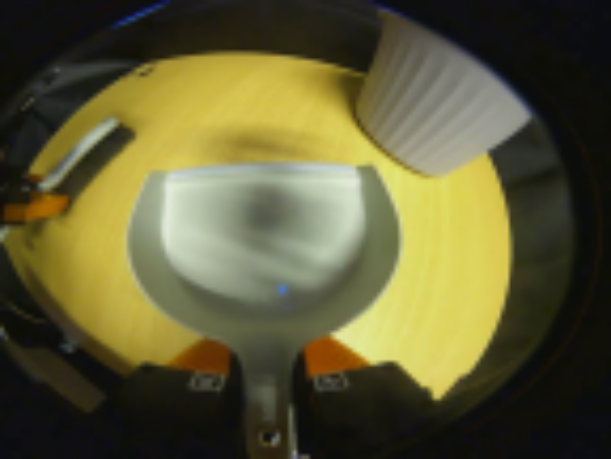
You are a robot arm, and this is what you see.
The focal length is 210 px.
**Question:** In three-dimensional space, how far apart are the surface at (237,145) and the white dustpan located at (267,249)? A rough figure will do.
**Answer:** Approximately 5 in

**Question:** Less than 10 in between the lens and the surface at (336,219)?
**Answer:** Yes

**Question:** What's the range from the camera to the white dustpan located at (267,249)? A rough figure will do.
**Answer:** Approximately 6 in

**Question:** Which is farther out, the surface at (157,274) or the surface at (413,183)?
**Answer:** The surface at (413,183)

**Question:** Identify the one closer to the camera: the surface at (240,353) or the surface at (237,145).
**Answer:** The surface at (240,353)

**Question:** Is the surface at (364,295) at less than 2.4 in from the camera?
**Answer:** No

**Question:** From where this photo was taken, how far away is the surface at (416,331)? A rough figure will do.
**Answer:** Approximately 7 in

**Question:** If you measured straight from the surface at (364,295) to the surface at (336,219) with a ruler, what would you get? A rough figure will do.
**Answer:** Approximately 3 in

